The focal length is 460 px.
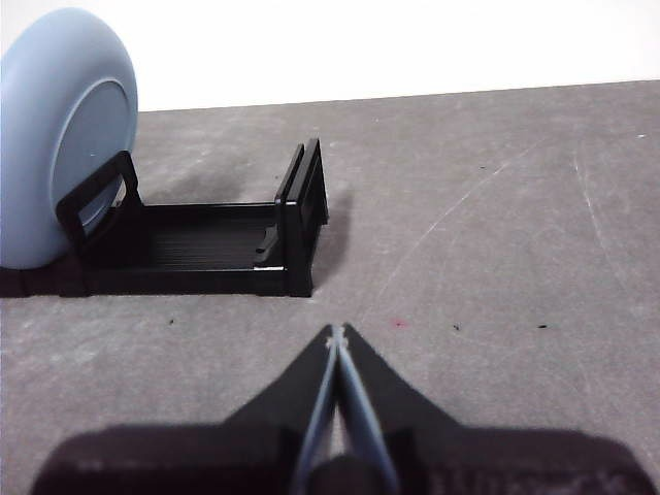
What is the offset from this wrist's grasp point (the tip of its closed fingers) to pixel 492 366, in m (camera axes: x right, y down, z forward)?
(0.091, 0.045, 0.141)

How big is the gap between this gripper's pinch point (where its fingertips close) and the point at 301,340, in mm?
177

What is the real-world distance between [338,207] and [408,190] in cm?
7.6

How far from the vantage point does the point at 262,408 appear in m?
0.083

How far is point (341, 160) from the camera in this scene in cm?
55.2

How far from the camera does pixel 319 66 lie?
74.5 centimetres

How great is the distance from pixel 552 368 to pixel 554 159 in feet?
0.998

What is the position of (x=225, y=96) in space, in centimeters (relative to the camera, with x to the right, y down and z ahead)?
(-18.9, -25.0, 77.8)

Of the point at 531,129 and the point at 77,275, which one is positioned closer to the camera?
the point at 77,275

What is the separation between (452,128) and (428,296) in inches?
13.56

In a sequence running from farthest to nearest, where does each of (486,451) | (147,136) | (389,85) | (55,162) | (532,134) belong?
(389,85), (147,136), (532,134), (55,162), (486,451)

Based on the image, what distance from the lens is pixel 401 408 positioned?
0.084m

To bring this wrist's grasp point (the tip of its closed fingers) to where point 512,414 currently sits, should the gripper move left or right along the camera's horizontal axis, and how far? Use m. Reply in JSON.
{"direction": "right", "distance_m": 0.092}

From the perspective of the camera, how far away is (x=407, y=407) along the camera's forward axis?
8.4 cm

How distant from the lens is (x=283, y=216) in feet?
1.019

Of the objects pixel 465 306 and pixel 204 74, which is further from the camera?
pixel 204 74

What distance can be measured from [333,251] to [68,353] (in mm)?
204

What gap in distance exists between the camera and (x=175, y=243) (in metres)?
0.413

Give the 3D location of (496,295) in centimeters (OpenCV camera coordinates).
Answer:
(11.1, 3.5, 32.6)

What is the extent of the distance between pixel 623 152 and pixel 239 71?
56.2cm

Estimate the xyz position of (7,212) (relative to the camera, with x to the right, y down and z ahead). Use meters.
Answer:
(-0.205, -0.021, 0.289)

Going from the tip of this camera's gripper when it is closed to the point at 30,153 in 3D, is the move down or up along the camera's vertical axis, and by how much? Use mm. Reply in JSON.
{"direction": "up", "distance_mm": 82}

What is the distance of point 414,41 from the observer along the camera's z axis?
71.6 cm

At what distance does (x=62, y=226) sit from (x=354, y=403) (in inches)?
12.34

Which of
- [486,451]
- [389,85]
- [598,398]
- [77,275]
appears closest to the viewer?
[486,451]

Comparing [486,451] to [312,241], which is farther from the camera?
[312,241]

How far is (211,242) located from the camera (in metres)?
0.410
